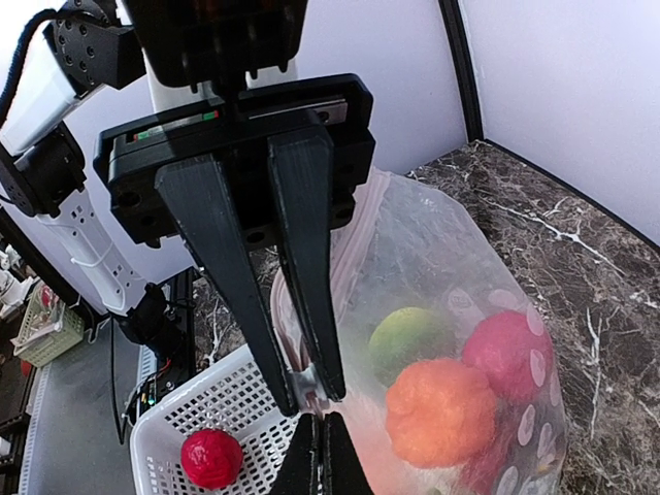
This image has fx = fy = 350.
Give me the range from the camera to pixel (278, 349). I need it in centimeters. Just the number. 9.3
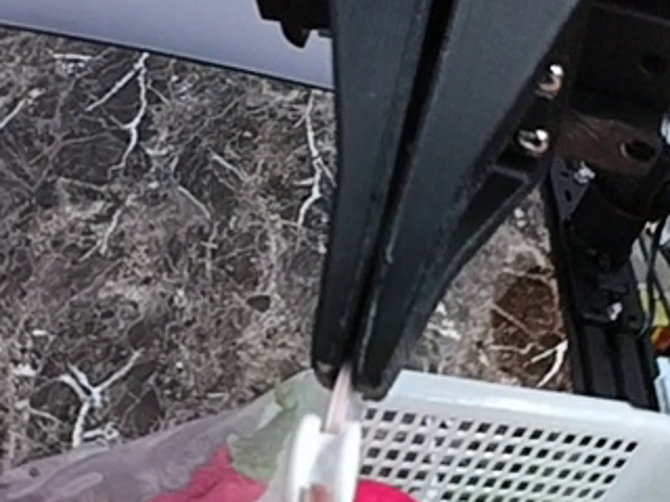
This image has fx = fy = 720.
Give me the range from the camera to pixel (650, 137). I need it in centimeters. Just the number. 14.5
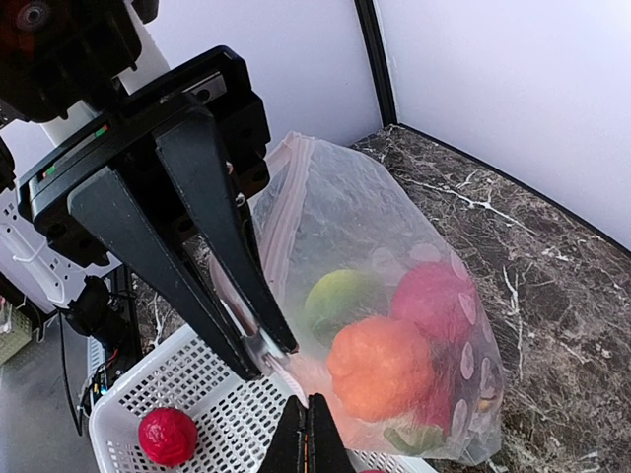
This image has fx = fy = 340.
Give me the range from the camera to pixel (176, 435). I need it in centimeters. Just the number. 31.6
